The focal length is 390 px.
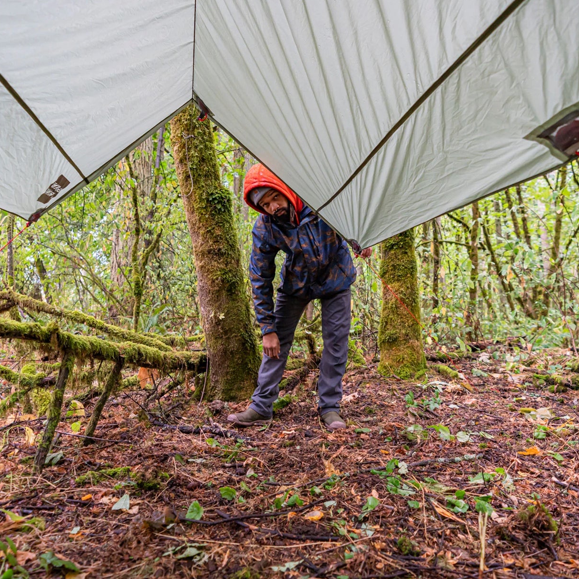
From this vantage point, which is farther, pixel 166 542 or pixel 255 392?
pixel 255 392

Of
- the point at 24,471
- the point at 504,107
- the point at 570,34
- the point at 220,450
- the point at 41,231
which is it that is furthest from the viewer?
the point at 41,231

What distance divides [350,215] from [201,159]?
1.44 metres

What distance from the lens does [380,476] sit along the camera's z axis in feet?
6.16

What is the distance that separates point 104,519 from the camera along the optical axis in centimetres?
150

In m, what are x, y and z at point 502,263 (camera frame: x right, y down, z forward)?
(3.19, -0.40, 5.83)

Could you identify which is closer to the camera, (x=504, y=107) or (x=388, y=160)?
(x=504, y=107)

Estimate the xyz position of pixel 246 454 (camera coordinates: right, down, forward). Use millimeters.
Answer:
(-238, 907, 2190)

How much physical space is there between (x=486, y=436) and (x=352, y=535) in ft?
4.52

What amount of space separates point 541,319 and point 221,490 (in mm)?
4301

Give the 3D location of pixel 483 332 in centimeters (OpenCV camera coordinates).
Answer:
(305, 67, 617)

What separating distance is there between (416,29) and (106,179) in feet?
11.7

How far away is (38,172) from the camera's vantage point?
2.11 m

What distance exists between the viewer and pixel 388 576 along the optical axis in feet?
4.00

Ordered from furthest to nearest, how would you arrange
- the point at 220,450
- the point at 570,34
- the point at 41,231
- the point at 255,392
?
the point at 41,231 → the point at 255,392 → the point at 220,450 → the point at 570,34

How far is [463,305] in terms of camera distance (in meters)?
5.39

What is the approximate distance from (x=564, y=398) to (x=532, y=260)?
175cm

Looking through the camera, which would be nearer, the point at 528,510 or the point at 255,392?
the point at 528,510

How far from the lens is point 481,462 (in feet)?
6.78

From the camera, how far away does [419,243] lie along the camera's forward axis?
17.1 feet

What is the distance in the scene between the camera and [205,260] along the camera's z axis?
10.1ft

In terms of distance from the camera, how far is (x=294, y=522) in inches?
60.0

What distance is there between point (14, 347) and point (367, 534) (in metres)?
2.03
